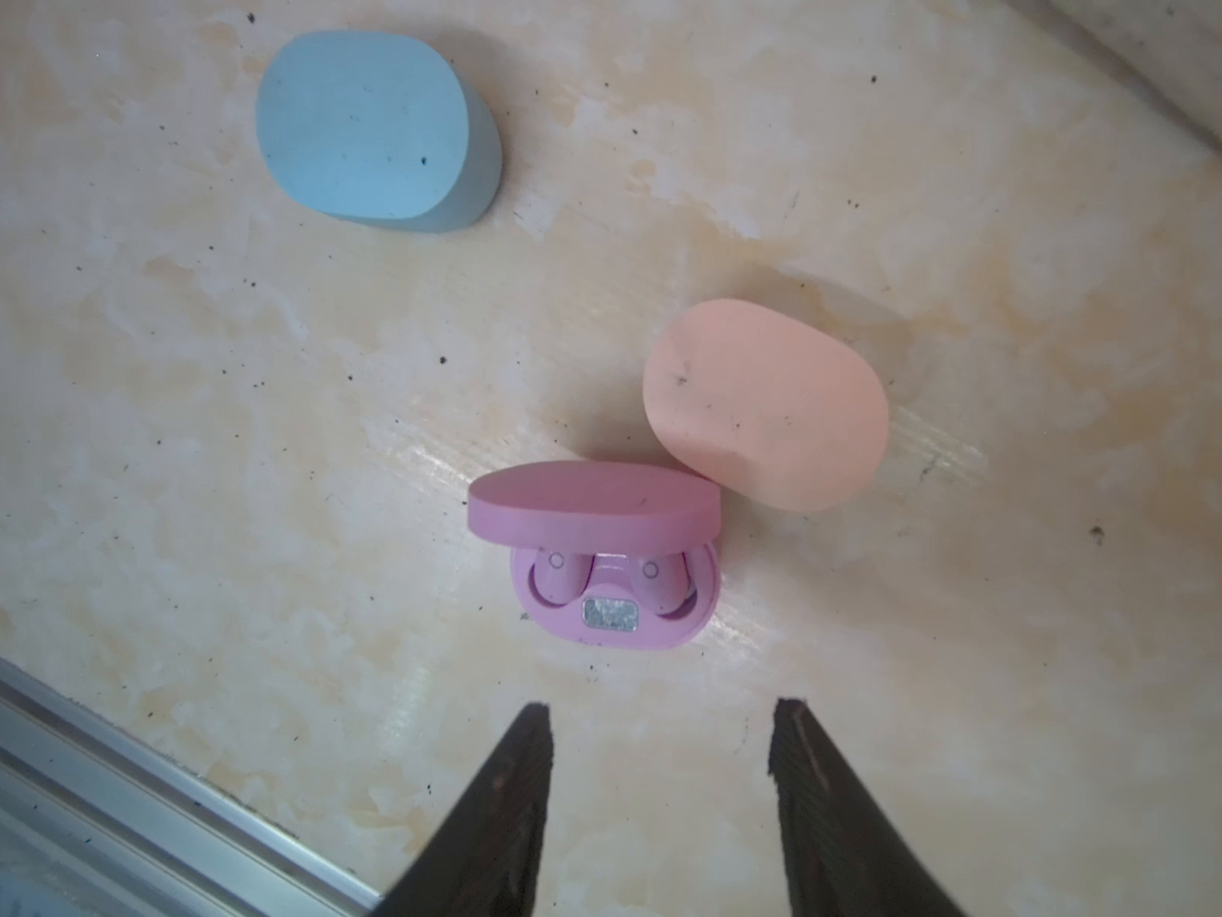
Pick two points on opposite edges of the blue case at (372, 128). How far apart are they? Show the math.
Actual span ≈ 6.2 cm
Endpoints: (255, 113), (501, 146)
Span in pixels = √((501 - 255)² + (146 - 113)²) = 248 px
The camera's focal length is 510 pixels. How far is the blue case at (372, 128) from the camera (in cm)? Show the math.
Depth = focal length × actual span / span in pixels = 510 × 6.2 / 248 = 12.8 cm
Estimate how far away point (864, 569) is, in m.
0.15
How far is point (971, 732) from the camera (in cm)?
15.0
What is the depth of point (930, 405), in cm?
13.8
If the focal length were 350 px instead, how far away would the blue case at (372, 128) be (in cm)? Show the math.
Depth = focal length × actual span / span in pixels = 350 × 6.2 / 248 = 8.8 cm
